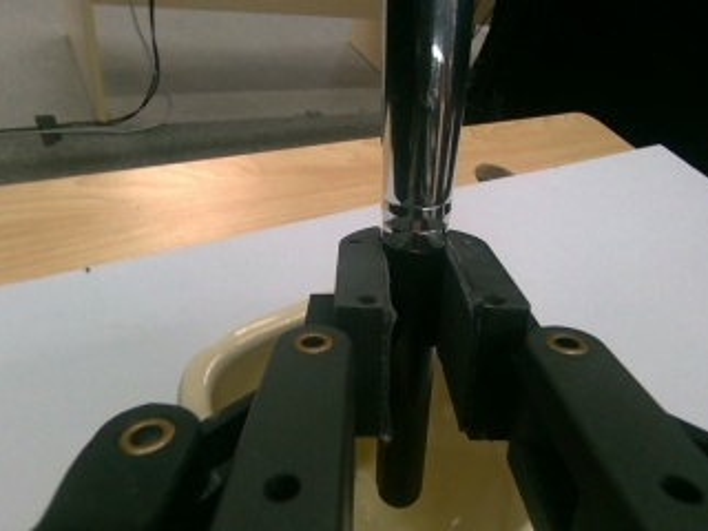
Prompt: For this image, determine the depth of the point at (282, 162). (in centimeters)
Response: 39.4 centimetres

Prompt: I'd like the distance from the camera to the point at (96, 251). (in centimeters)
Response: 29.0 centimetres

Prompt: How far from the point at (660, 136) is the point at (282, 162)? (in centimeters)
Response: 61.6 centimetres

Prompt: Checking: how far is the point at (248, 67) from my camera right now? (in centimeters)
Response: 188.5 centimetres

Prompt: Based on this photo, what's the distance between the point at (248, 67) and the point at (494, 308)? (in centimeters)
Response: 201.9 centimetres

